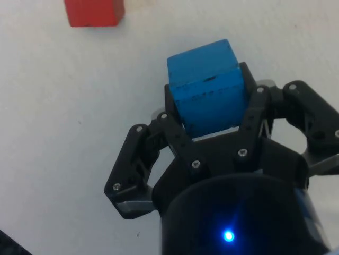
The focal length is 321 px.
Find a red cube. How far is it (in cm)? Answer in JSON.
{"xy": [94, 12], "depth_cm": 31.2}
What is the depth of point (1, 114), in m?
0.452
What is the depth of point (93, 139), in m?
0.467
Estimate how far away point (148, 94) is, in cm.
42.0
